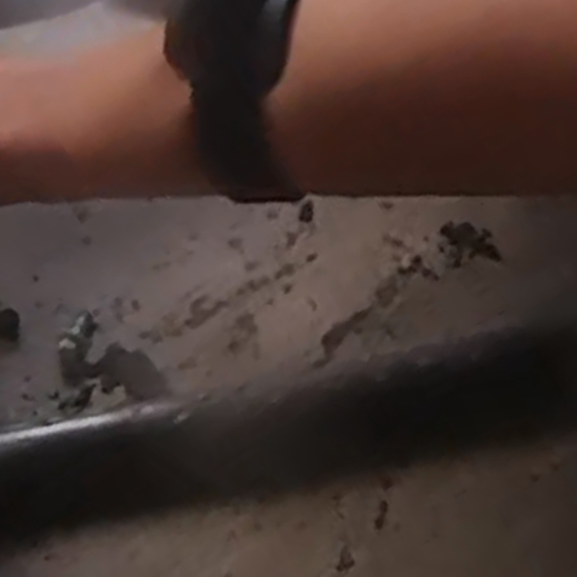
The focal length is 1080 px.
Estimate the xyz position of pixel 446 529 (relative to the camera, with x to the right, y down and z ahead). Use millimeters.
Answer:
(68, 104, 469)

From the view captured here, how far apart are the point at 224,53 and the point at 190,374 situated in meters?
0.231

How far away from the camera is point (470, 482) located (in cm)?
47.8

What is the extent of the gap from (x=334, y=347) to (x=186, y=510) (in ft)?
0.344

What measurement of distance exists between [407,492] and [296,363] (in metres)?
0.080

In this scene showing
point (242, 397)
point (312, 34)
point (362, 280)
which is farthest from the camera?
point (362, 280)

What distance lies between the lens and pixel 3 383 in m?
0.509

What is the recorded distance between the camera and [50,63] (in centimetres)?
34.0

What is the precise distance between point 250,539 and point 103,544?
0.066 metres

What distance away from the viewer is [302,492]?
0.481m

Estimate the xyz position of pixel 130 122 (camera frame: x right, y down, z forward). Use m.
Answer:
(-0.046, -0.048, 0.317)

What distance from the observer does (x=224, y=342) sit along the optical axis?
51.7cm

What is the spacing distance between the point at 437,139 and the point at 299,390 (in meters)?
0.218

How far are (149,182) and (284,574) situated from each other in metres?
0.205

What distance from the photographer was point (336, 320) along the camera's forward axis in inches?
20.53

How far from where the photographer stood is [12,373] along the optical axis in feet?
1.675

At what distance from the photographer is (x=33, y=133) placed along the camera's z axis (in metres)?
0.324

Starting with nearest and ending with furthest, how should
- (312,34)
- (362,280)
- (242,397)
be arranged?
1. (312,34)
2. (242,397)
3. (362,280)

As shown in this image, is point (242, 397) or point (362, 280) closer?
point (242, 397)

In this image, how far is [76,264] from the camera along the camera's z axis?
0.539 m

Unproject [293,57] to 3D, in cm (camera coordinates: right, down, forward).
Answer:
(0.1, -6.1, 29.7)

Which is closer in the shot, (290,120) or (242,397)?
(290,120)
